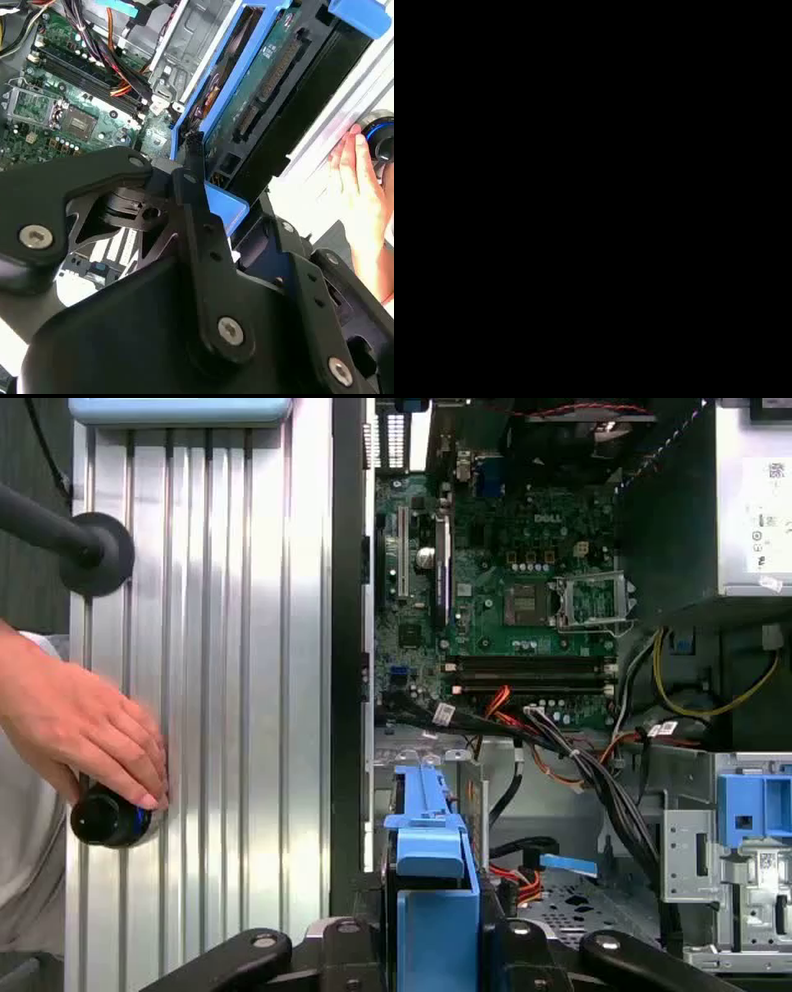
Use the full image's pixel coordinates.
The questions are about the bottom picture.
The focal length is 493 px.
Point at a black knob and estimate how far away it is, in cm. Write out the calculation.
Position in the image: (109, 819)
Edge pixels: (75, 804), (142, 840)
Size in pixels = √((142 − 75)² + (840 − 804)²) = 76 px
Real size ≈ 6.5 cm
Distance from the camera = focal length × real size / size in pixels = 493 × 6.5 / 76 = 42.2 cm
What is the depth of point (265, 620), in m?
0.485
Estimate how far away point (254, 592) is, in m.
0.486
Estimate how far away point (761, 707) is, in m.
0.417
